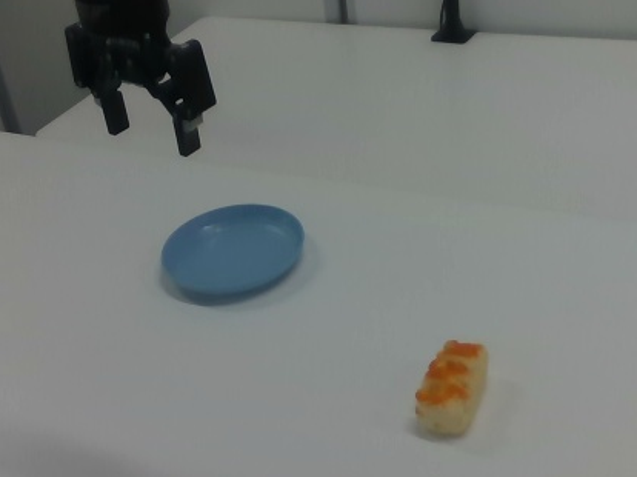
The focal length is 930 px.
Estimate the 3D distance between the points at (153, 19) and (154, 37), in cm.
1.5
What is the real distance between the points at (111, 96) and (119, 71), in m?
0.05
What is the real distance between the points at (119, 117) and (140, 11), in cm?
14.3
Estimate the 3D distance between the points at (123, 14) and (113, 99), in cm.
12.4
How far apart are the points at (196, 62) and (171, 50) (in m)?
0.02
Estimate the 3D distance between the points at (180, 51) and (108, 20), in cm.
6.2
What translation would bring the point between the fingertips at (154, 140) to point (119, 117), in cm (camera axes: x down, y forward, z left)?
-2.3, 1.6, 3.6
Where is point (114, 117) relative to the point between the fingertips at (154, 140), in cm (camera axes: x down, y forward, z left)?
-2.2, 1.2, 3.9
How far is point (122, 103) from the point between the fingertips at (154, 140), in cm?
5.1
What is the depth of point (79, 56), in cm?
83.7
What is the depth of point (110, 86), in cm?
85.4
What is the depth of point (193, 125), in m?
0.81
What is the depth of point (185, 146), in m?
0.82
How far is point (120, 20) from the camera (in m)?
0.75
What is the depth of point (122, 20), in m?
0.75
